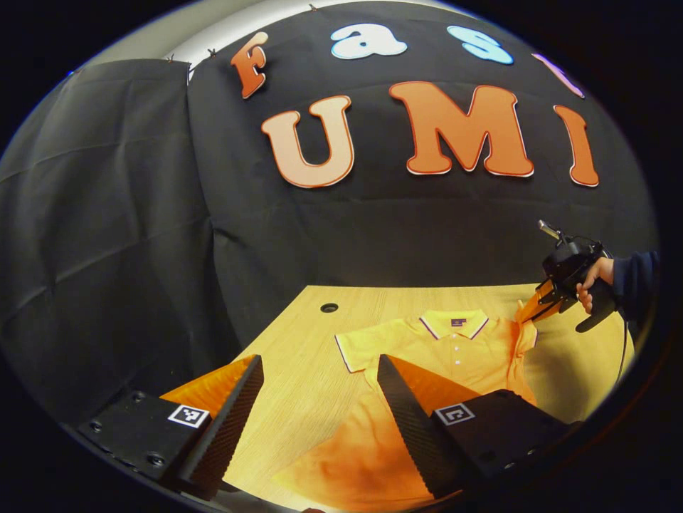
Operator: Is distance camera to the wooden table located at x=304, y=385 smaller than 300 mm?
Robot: no
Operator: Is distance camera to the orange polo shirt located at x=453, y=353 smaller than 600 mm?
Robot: yes
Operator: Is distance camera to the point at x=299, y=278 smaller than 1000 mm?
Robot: yes
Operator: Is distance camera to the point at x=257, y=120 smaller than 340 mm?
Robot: no
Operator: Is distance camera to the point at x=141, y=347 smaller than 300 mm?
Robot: no
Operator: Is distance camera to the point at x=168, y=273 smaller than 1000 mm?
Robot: yes
